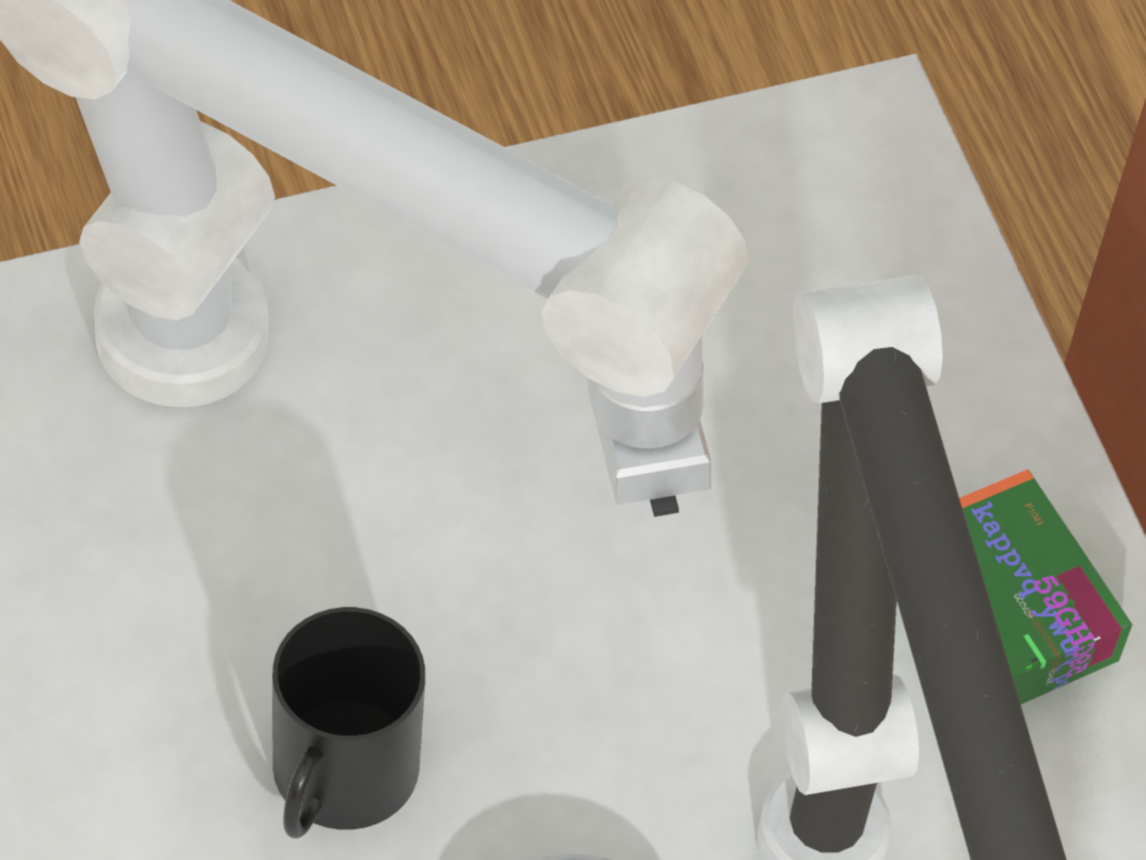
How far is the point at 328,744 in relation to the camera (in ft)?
7.319

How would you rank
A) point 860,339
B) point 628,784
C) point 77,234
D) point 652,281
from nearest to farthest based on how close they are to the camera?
1. point 860,339
2. point 652,281
3. point 628,784
4. point 77,234

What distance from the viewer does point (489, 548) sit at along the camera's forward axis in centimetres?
243.3

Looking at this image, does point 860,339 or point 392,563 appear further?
point 392,563

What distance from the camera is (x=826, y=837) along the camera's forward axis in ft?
7.465

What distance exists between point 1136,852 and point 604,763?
1.077 feet

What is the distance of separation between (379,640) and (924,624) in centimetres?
45.7

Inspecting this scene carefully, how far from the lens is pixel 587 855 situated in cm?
227.5

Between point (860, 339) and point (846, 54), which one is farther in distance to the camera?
point (846, 54)

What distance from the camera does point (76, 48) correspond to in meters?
2.215

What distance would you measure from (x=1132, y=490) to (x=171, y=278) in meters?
0.989

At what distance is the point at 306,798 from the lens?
229.8cm

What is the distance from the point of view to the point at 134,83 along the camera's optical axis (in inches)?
89.10

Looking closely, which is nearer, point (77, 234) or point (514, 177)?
point (514, 177)

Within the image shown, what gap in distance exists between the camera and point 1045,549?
2.403 m

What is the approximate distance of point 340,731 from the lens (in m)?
2.350

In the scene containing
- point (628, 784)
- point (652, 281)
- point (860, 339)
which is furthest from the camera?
point (628, 784)

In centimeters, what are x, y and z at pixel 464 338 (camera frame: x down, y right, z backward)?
(-6.0, -7.1, -251.9)

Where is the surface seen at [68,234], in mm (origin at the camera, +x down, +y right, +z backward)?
(-178, -461, -3517)

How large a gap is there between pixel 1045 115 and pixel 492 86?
52.7 centimetres

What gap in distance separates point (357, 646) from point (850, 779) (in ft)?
1.033

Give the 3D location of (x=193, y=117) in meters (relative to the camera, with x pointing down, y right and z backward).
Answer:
(-0.188, -0.229, -2.322)

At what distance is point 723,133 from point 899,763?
1.923 ft
